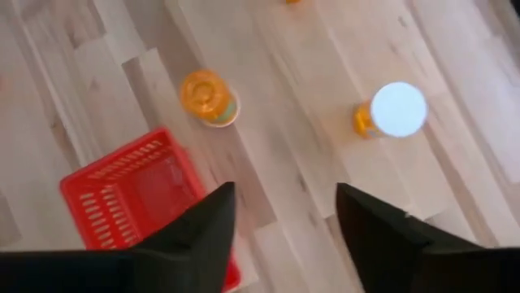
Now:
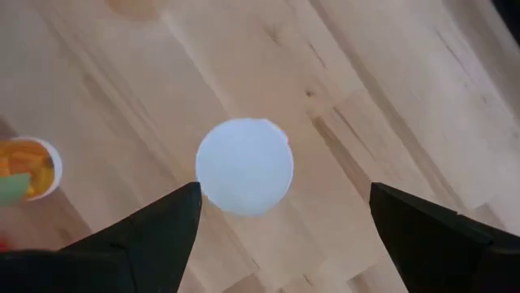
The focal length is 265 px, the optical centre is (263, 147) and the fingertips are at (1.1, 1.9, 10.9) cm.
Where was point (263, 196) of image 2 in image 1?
[409, 126]
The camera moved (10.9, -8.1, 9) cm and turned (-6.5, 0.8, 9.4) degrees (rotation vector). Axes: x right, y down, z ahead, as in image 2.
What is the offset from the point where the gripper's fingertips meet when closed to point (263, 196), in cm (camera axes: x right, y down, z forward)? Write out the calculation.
Match in image 1: (409, 126)
Lens distortion: small
Corrected for the turn = (409, 126) rotated by (6.5, -0.8, -9.4) degrees = (399, 72)
Parallax in x = 399 - 263 = 136 px
Pixels from centre = 399 - 263 = 136 px
Depth = (focal length * move right - pixels from centre * move ahead) / parallax = (265 * 10.9 - 136 * 9) / 136 = (2888.5 - 1224) / 136 = 1664.5 / 136 = 12.2 cm
Right of the camera = (x - centre x) * depth / focal length = (263 - 263) * 12.2 / 265 = 0.0 cm
Down from the camera = (y - centre y) * depth / focal length = (196 - 147) * 12.2 / 265 = 2.3 cm
From the fingertips = (right, down, depth) - fingertips = (0.0, 2.3, 12.2) - (1.1, 1.9, 10.9) = (-1.1, 0.4, 1.3) cm
Is that point where the fingertips would close? maybe
